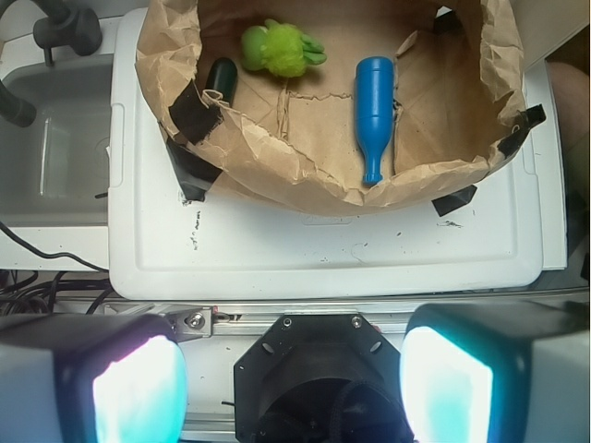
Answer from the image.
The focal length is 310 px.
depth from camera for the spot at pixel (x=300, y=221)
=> 28.7 centimetres
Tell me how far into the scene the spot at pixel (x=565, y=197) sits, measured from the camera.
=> 28.1 centimetres
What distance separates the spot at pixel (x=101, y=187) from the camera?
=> 30.8 centimetres
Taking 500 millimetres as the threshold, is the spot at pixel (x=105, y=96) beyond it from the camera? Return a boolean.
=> false
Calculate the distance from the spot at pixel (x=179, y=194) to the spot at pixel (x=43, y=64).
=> 23.5 centimetres
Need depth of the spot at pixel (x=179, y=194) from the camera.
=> 29.2 centimetres
